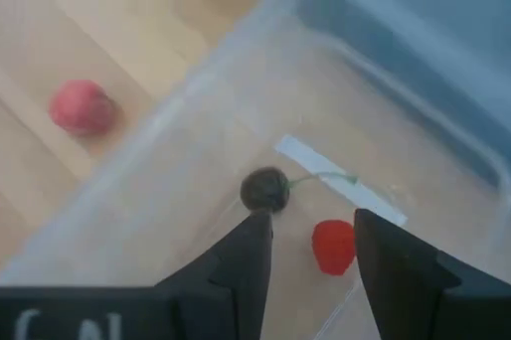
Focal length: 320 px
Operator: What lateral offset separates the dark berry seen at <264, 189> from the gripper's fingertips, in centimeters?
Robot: left 1.9
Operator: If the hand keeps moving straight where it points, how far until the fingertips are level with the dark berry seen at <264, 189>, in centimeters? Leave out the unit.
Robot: 6.0
